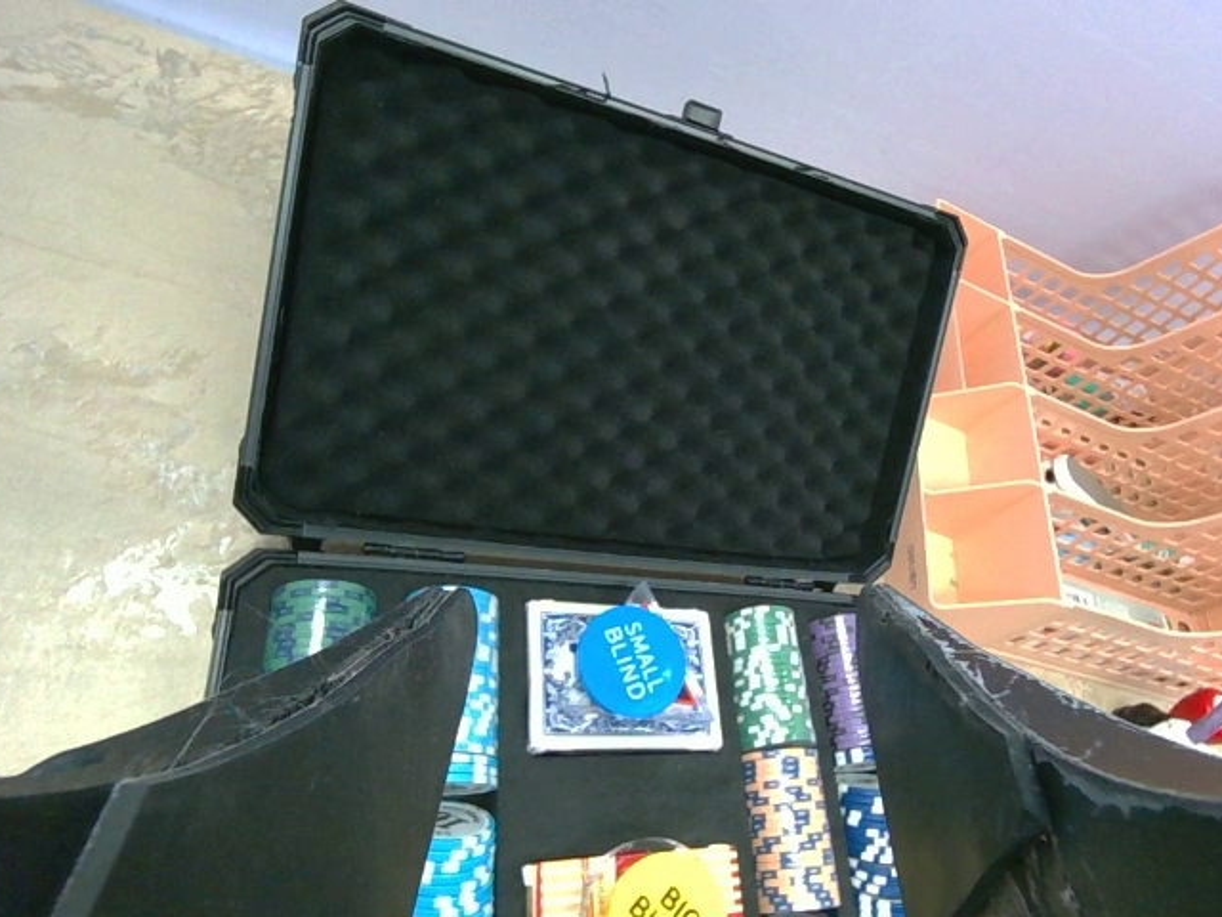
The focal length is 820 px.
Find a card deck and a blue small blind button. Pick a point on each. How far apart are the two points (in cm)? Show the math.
Card deck: pixel (686, 717), depth ≈ 37.0 cm
Blue small blind button: pixel (625, 660), depth ≈ 35.4 cm
Offset across the image ≈ 3.9 cm
Depth offset = 37.0 − 35.4 = 1.6 cm
Distance = √(offset across the image² + depth offset²) = √(3.9² + 1.6²) = 4.2 cm
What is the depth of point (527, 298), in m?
0.38
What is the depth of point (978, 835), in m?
0.09
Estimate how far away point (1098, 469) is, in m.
0.64
